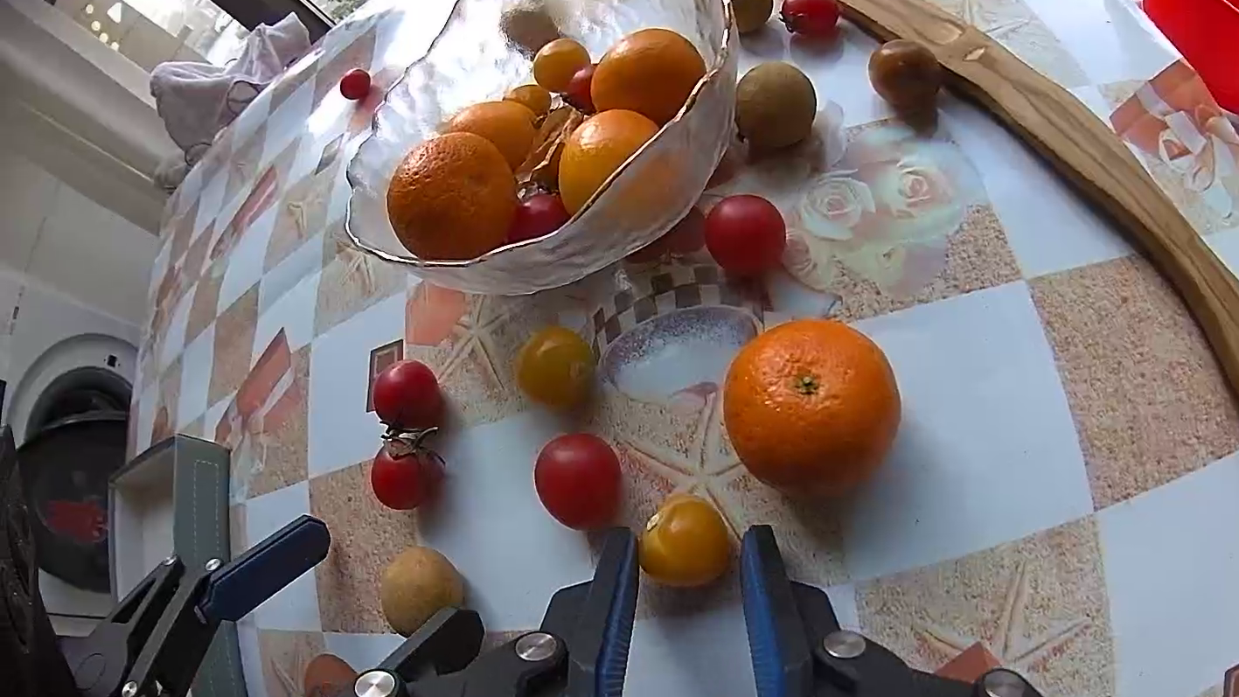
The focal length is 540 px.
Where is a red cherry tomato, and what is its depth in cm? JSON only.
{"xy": [575, 469], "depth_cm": 12.8}
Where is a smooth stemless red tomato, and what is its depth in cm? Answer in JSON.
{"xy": [405, 477], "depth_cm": 14.6}
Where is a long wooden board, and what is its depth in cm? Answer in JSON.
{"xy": [1027, 101], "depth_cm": 11.7}
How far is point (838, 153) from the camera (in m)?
0.144
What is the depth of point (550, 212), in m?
0.143
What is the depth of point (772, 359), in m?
0.107
